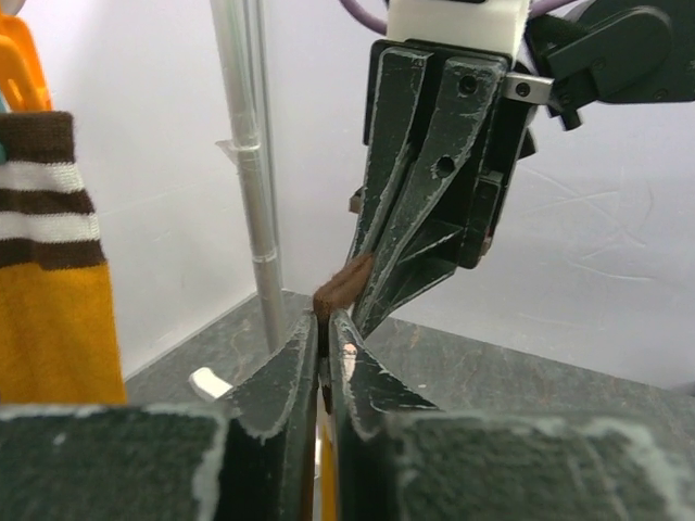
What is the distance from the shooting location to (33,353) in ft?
0.679

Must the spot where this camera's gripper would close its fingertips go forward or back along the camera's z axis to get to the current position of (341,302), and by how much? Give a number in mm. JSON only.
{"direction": "forward", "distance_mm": 22}

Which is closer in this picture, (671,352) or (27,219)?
(27,219)

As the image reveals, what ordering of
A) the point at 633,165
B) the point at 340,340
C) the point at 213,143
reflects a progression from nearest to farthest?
the point at 340,340 < the point at 633,165 < the point at 213,143

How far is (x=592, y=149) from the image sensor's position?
621 mm

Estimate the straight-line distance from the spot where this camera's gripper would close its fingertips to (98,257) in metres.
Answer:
0.097

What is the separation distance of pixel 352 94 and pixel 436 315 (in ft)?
1.284

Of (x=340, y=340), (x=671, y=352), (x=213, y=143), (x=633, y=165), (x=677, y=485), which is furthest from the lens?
(x=213, y=143)

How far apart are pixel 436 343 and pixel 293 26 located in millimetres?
563

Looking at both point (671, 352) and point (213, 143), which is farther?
point (213, 143)

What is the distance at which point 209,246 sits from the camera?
0.811m

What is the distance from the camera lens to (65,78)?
55.4 centimetres

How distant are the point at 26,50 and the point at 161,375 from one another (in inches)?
21.94

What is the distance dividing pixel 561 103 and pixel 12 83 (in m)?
0.281

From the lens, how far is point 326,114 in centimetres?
79.0

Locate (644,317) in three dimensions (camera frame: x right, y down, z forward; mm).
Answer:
(414, 80, 666)

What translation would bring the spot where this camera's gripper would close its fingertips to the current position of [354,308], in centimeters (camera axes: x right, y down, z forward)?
(1.0, 0.0, 3.6)

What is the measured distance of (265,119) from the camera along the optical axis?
0.842m

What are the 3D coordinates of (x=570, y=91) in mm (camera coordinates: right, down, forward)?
(123, -93, 262)

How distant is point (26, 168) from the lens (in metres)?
0.167

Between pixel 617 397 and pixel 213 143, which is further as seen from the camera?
pixel 213 143

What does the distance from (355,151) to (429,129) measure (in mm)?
603

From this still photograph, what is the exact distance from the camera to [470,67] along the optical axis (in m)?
0.187

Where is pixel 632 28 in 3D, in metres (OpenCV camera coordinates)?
(0.140, -0.114, 0.234)

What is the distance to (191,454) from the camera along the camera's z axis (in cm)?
3.1

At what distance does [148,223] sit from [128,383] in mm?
237

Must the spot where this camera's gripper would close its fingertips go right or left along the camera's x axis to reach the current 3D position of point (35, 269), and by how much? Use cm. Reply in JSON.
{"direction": "left", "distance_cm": 12.2}
